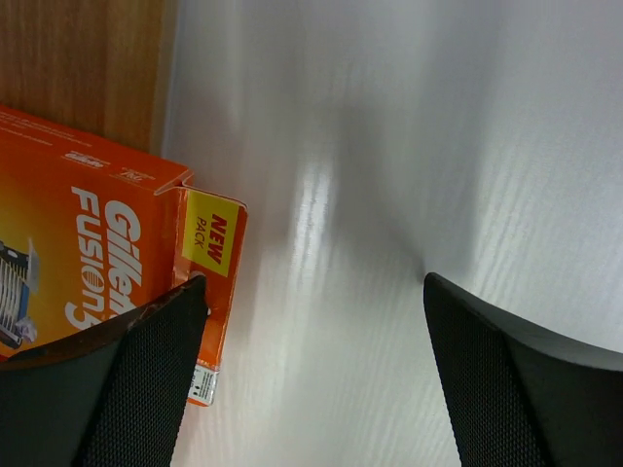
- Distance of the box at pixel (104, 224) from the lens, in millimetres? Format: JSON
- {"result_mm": 125}
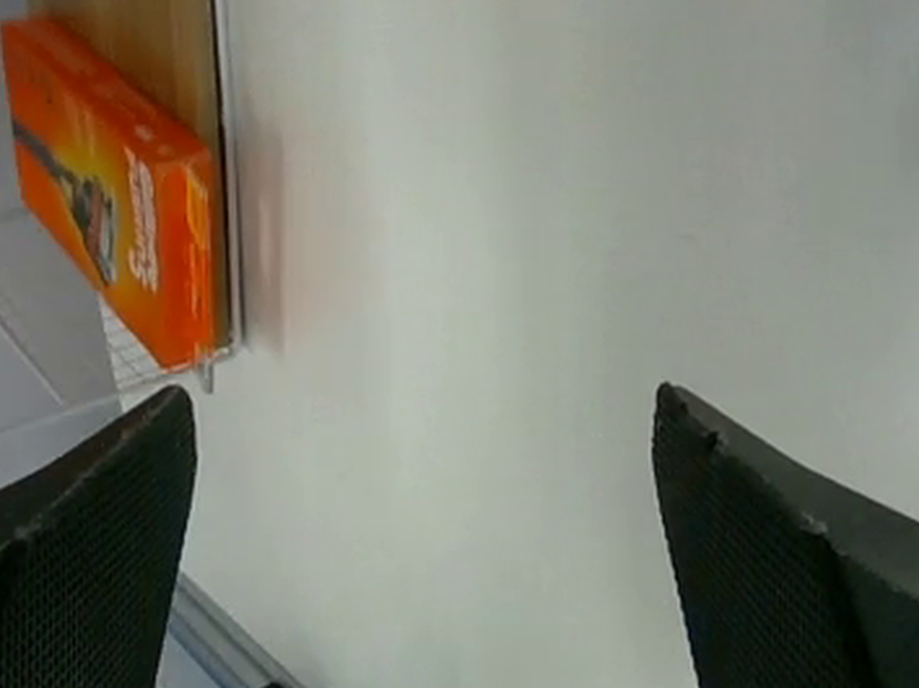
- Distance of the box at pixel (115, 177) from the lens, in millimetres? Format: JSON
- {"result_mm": 418}
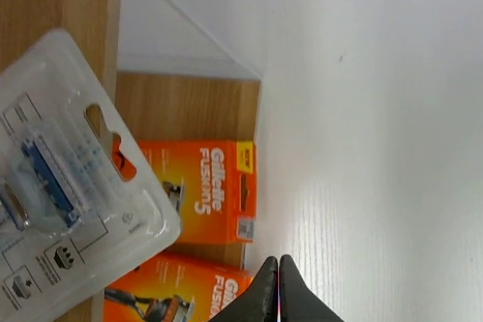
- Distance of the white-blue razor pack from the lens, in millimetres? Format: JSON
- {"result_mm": 178}
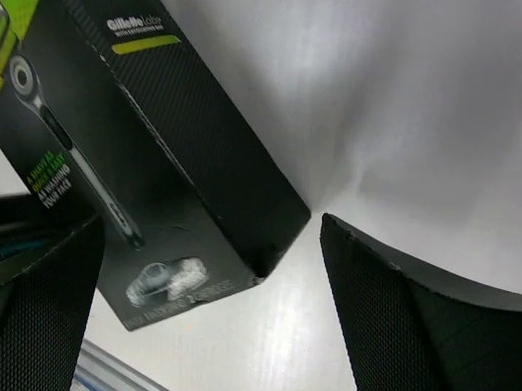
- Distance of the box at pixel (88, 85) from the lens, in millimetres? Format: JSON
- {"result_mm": 145}
